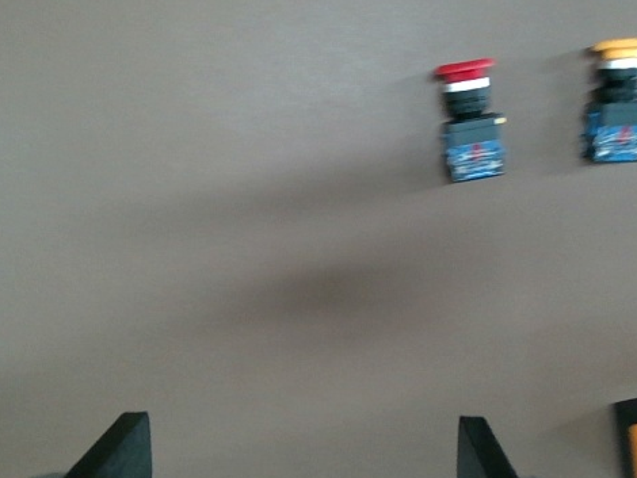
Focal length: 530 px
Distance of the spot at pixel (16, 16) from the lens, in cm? It's about 36.4 centimetres away.
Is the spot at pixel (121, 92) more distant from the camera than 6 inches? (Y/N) Y
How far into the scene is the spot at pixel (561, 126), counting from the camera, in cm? Approximately 36.5 centimetres.
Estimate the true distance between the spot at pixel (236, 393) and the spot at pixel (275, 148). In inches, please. Roughly 7.7 inches in a straight line.
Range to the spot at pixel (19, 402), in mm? Close to 428 millimetres.
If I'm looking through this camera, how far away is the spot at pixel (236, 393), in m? About 0.420 metres.
